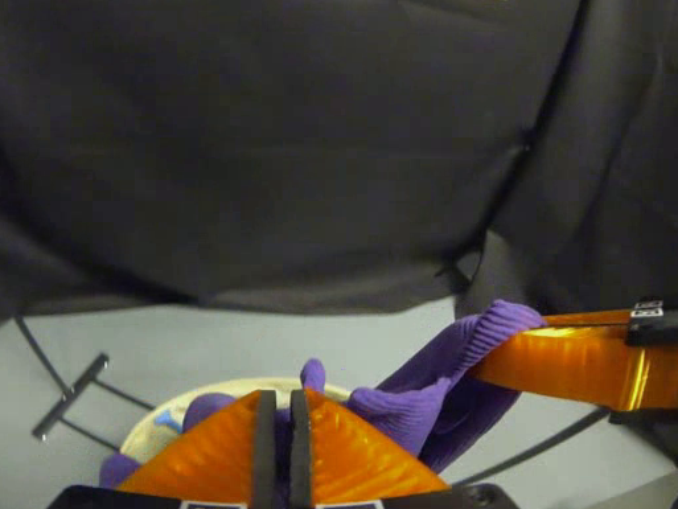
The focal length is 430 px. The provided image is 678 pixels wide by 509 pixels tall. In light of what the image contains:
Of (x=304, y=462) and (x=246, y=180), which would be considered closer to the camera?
(x=304, y=462)

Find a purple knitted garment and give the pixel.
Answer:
(432, 382)

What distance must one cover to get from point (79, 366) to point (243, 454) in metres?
1.05

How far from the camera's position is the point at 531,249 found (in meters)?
1.03

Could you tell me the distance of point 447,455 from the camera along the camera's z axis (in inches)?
7.79

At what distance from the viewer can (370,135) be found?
79.0cm

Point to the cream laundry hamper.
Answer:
[156,429]

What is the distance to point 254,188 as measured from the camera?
807 mm

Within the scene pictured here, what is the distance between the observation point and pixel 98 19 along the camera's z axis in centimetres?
46.2

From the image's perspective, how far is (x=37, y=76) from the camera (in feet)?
1.59

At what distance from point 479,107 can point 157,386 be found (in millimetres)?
1049

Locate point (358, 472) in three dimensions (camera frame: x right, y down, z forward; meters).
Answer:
(0.007, 0.062, 0.093)

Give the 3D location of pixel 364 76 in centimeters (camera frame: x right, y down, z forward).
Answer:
(5.2, -35.2, 68.1)

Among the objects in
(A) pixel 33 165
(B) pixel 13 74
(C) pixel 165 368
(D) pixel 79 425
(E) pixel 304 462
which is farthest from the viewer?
(C) pixel 165 368

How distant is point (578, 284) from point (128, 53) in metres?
1.21

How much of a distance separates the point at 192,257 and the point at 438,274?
2.158 ft

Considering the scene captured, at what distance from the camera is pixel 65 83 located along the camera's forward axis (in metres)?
0.52

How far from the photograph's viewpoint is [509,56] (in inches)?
29.38

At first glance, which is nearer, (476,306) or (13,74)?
(13,74)
